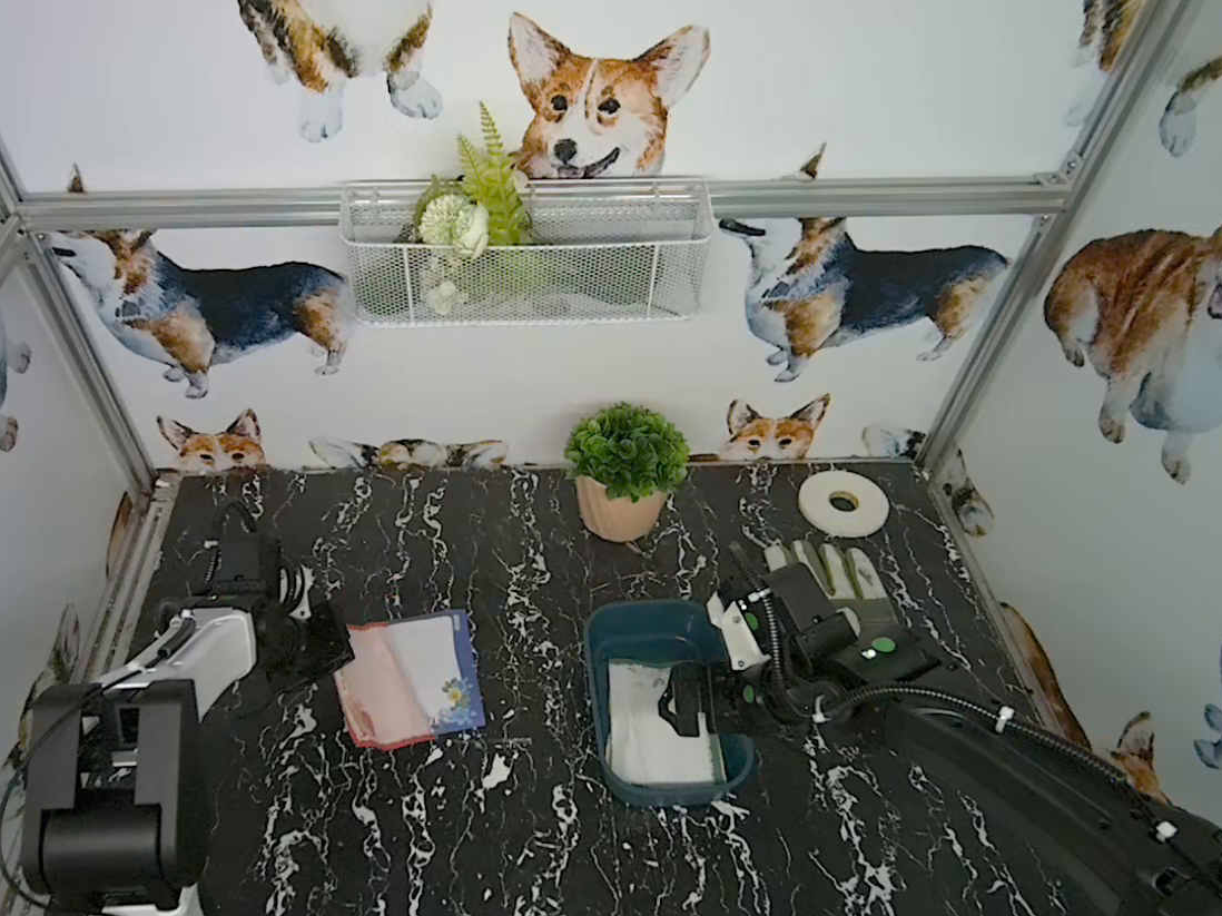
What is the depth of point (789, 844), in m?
0.88
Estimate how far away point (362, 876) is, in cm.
86.9
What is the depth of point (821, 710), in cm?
59.1
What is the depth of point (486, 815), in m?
0.91
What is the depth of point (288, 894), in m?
0.85
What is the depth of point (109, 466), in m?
1.21
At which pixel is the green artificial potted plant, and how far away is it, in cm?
(631, 451), 101.8 cm
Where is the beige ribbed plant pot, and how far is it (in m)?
(608, 515), 1.099 m
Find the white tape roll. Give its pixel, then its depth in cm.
(835, 504), 118.2 cm
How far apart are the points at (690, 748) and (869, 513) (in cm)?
47.8
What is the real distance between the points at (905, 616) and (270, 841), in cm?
81.8
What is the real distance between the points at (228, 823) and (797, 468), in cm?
91.4
